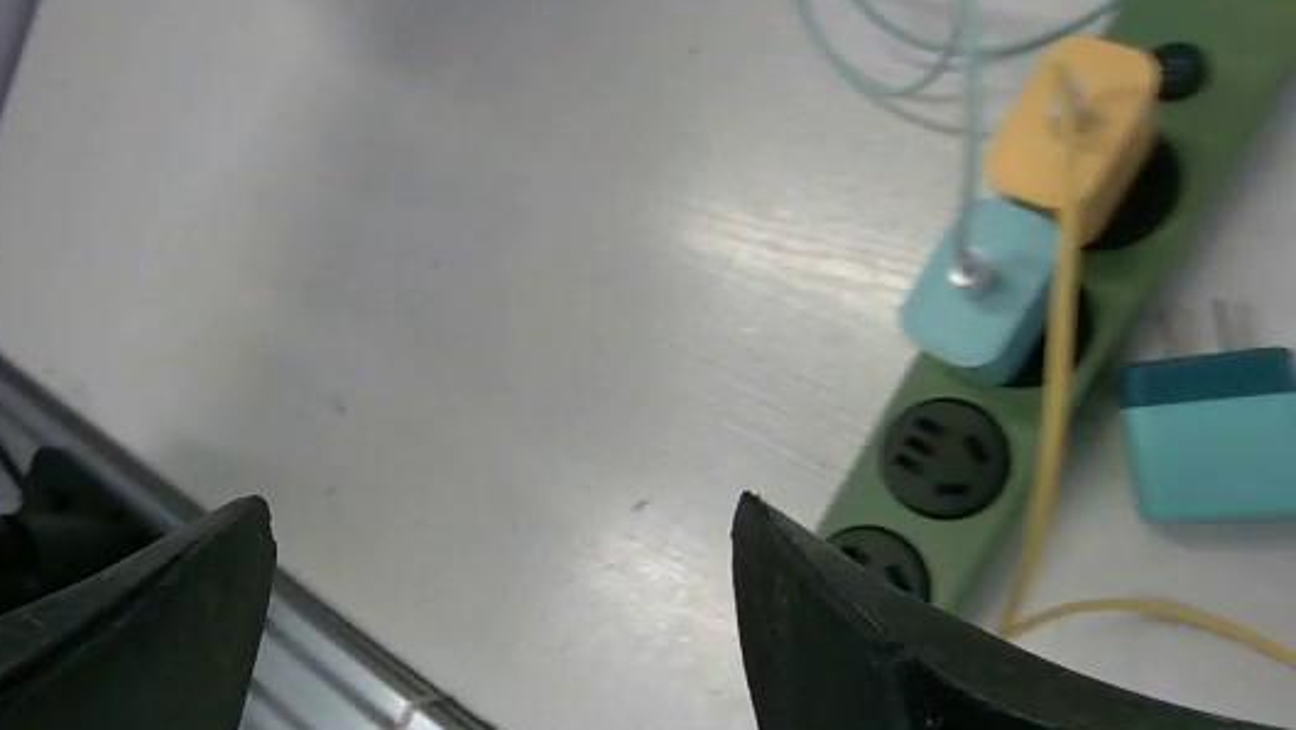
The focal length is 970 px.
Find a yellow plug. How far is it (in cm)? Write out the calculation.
Position in the image: (1081, 175)
Endpoints: (1036, 207), (1128, 47)
Apparent size = √((1128 − 1036)² + (207 − 47)²) = 185 px
Real size ≈ 4.3 cm
Distance from the camera = focal length × real size ÷ apparent size = 970 × 4.3 ÷ 185 = 22.5 cm
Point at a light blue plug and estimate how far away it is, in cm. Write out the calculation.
Position in the image: (983, 331)
Endpoints: (950, 362), (1027, 209)
Apparent size = √((1027 − 950)² + (362 − 209)²) = 171 px
Real size ≈ 4.3 cm
Distance from the camera = focal length × real size ÷ apparent size = 970 × 4.3 ÷ 171 = 24.4 cm
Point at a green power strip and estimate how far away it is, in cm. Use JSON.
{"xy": [1233, 15], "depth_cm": 26.1}
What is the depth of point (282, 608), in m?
0.463
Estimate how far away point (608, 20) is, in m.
0.405
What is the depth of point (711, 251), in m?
0.367
